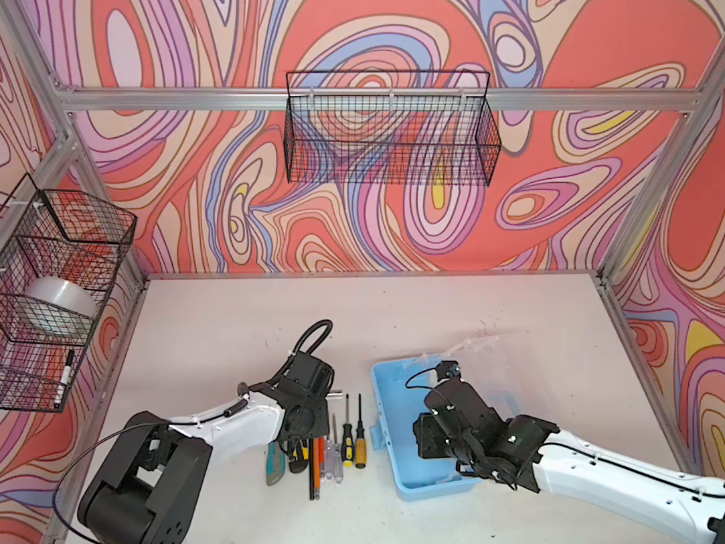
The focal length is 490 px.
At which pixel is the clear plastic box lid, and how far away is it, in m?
(494, 366), 0.958 m
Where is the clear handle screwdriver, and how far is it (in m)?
(334, 453), 0.925 m
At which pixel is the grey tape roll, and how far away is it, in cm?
(53, 307), 70.7 cm
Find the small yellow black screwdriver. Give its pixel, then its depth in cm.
(347, 429), 95.7 cm
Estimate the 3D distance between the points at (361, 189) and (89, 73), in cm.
56.7
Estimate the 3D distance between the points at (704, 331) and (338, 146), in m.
0.802
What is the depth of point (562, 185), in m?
1.101
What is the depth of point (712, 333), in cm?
91.3
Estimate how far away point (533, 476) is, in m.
0.570
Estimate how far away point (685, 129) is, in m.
0.962
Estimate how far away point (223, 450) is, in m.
0.559
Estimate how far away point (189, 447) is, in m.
0.480
